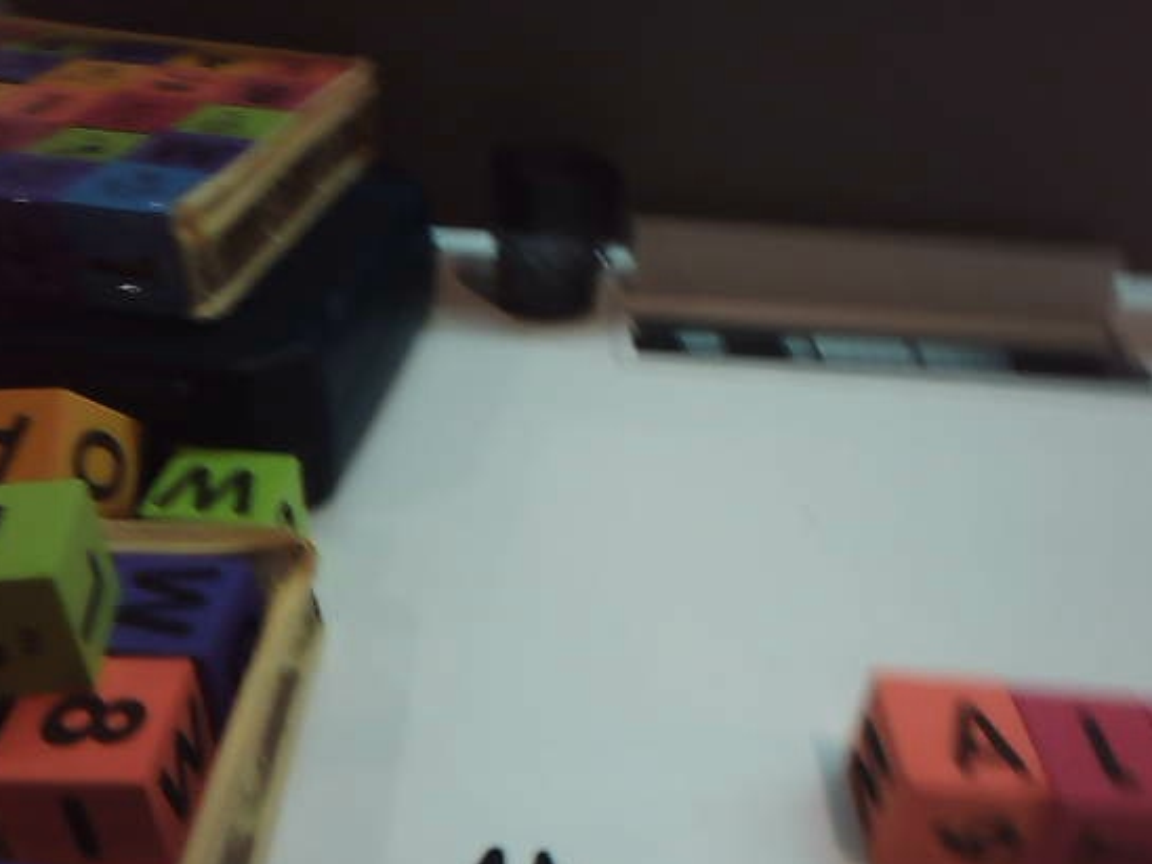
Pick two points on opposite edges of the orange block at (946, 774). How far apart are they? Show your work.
Actual size ≈ 7.2 cm
Edges: (849, 770), (1045, 779)
Size in the image = √((1045 - 849)² + (779 - 770)²) = 196 px
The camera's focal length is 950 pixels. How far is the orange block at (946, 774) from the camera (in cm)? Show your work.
Depth = focal length · actual size / size in the image = 950 · 7.2 / 196 = 34.9 cm
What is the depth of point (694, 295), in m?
0.712
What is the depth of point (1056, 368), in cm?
69.6
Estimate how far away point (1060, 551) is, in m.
0.520
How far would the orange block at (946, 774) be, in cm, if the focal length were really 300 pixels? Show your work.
Depth = focal length · actual size / size in the image = 300 · 7.2 / 196 = 11.0 cm
